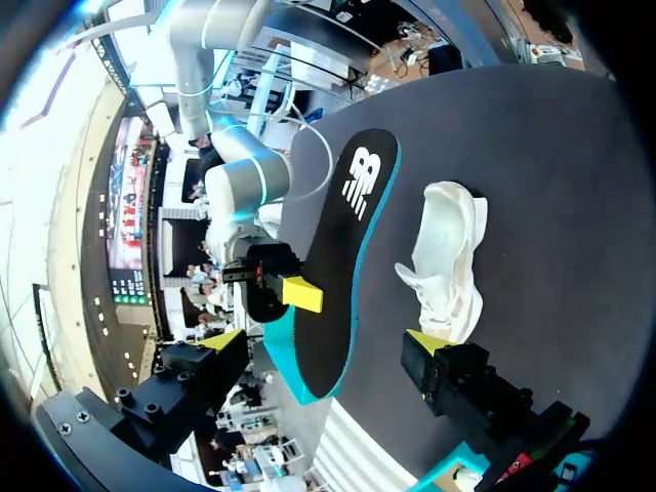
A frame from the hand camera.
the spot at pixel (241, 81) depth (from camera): 163 centimetres.
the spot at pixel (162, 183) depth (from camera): 459 centimetres.
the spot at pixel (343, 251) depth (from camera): 17 centimetres.
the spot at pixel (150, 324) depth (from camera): 501 centimetres.
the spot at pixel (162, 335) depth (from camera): 537 centimetres.
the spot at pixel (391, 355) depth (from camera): 45 centimetres.
